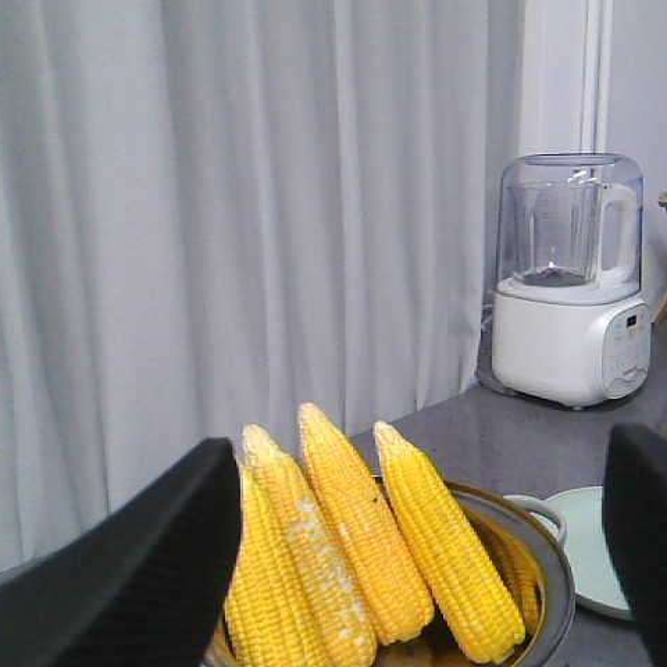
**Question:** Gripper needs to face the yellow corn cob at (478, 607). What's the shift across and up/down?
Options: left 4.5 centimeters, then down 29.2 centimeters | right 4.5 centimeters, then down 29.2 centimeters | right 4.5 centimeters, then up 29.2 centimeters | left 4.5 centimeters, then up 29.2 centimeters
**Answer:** right 4.5 centimeters, then down 29.2 centimeters

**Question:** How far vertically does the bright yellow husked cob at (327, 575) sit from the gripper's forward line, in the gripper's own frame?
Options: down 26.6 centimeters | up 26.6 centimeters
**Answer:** down 26.6 centimeters

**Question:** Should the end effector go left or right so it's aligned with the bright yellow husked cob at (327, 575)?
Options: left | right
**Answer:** left

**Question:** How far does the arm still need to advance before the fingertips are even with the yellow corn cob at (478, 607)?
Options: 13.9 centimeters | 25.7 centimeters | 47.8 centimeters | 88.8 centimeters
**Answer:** 25.7 centimeters

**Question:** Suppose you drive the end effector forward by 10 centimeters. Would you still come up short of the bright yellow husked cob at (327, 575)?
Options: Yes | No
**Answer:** Yes

